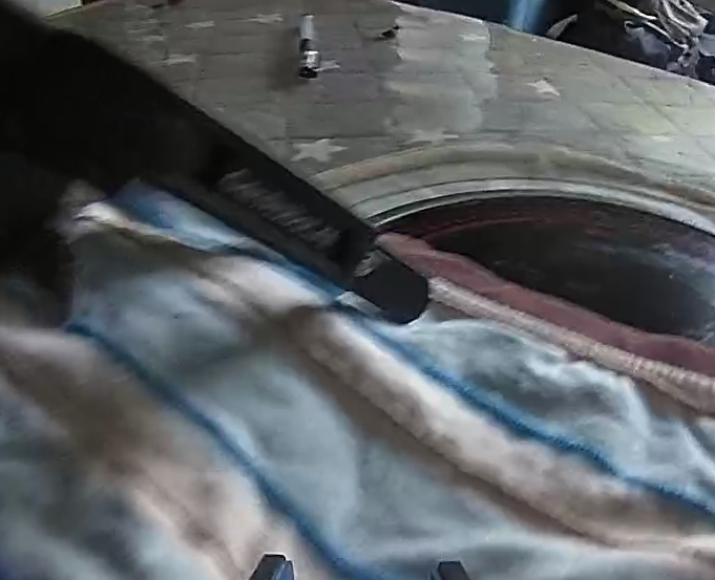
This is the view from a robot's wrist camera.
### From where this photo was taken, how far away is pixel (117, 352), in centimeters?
The depth is 20.6 centimeters.

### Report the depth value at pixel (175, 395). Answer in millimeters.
Around 199 millimeters.

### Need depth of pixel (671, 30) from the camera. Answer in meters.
About 1.441 meters.

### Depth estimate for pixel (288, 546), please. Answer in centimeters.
It's about 17.7 centimeters away.

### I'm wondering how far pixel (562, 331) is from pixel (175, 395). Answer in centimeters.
I get 12.8 centimeters.

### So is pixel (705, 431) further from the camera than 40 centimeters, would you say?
no

